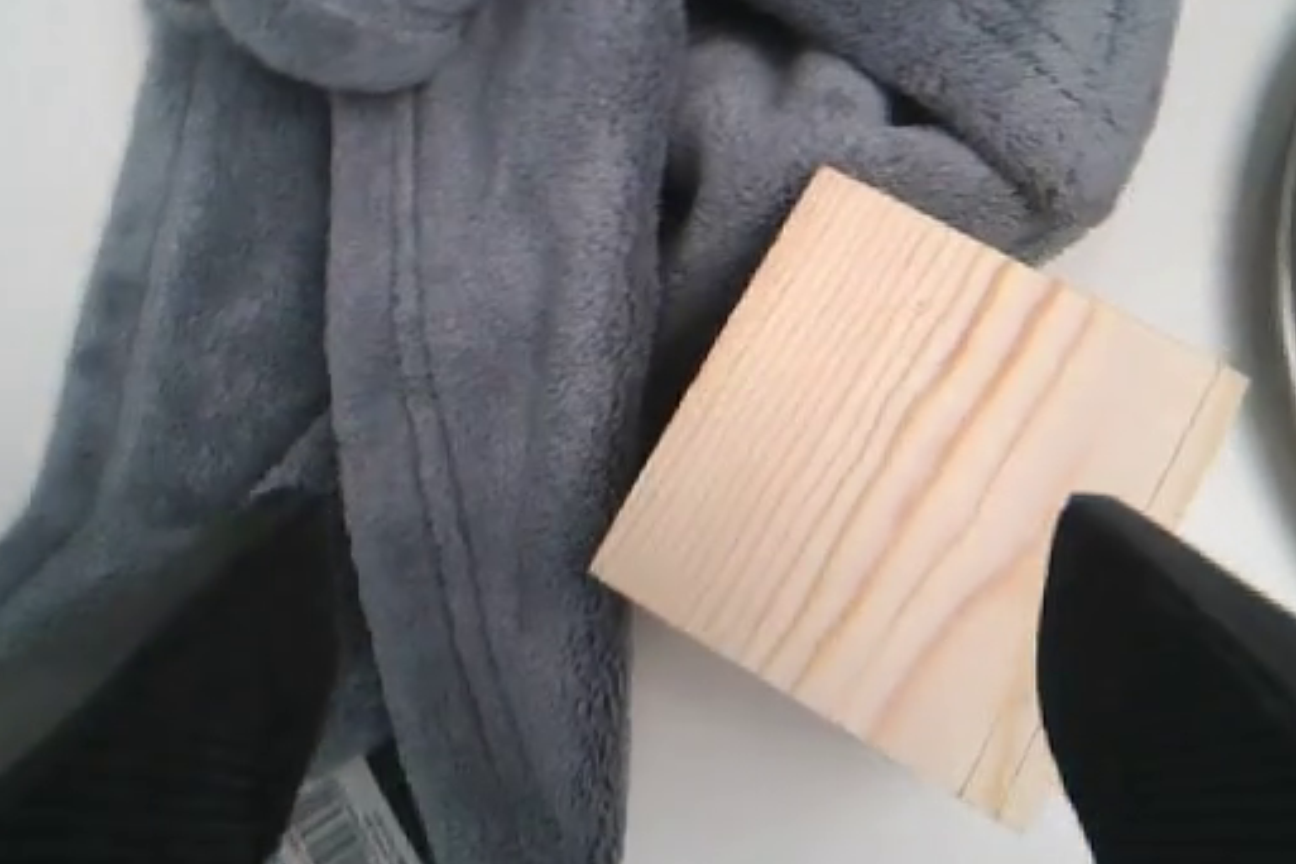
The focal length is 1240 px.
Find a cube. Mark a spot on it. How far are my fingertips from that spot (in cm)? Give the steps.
Where the fingertips would meet: pixel (689, 646), depth: about 12.0 cm
Cube: pixel (930, 504), depth: about 20.4 cm
Ahead = object depth - fingertip depth = 20.4 - 12.0 = 8.4 cm
Right of the fingertips: about 4.1 cm
Down from the fingertips: about 0.0 cm
Total distance = sqrt(ahead^2 + right^2 + down^2) = sqrt(8.4^2 + 4.1^2 + 0.0^2) = 9.3 cm
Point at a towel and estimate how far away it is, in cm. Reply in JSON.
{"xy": [498, 246], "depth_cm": 25.2}
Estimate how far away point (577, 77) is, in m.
0.247
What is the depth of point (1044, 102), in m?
0.236
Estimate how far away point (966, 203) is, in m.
0.240
